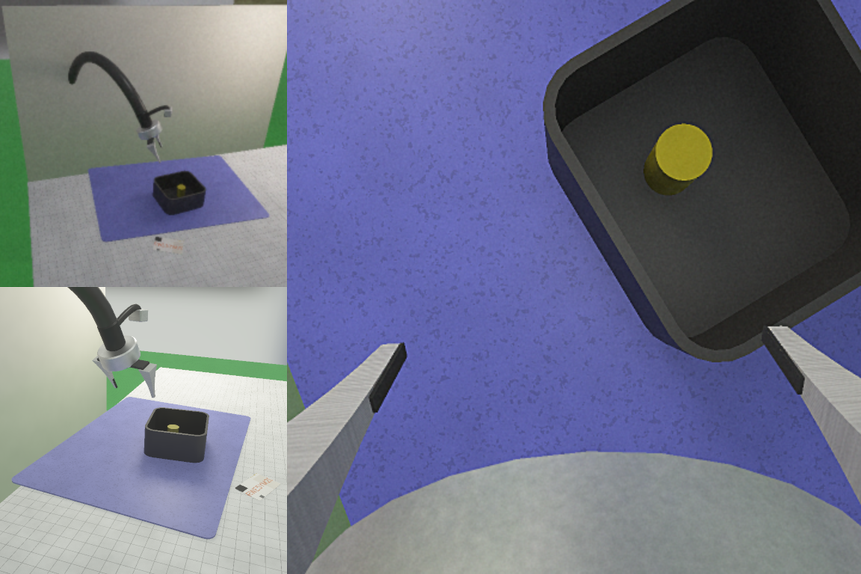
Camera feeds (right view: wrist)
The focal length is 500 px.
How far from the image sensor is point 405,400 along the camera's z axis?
276 millimetres

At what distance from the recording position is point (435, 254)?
0.278 m

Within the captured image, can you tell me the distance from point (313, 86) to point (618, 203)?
0.184 m

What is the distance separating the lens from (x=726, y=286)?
27.8cm

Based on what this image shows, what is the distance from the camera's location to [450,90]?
11.01 inches

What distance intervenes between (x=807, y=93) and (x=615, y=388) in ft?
0.613

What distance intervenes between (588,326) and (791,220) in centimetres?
12.9

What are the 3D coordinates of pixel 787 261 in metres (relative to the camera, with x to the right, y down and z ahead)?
(0.120, -0.014, 0.279)

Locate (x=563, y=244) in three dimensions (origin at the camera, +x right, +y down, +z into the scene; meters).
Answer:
(-0.006, -0.024, 0.280)

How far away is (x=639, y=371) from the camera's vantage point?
279mm

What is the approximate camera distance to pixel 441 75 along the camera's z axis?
28.0cm

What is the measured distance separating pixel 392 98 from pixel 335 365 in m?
0.153

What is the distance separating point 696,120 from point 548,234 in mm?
105

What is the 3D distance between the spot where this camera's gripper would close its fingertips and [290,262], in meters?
0.208

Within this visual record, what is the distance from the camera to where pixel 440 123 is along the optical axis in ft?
0.916

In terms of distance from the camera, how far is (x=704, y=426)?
0.917 feet

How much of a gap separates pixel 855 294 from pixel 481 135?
231 mm

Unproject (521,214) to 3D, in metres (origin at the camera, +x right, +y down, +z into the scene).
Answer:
(-0.030, -0.041, 0.279)

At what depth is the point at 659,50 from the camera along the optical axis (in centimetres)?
25.2
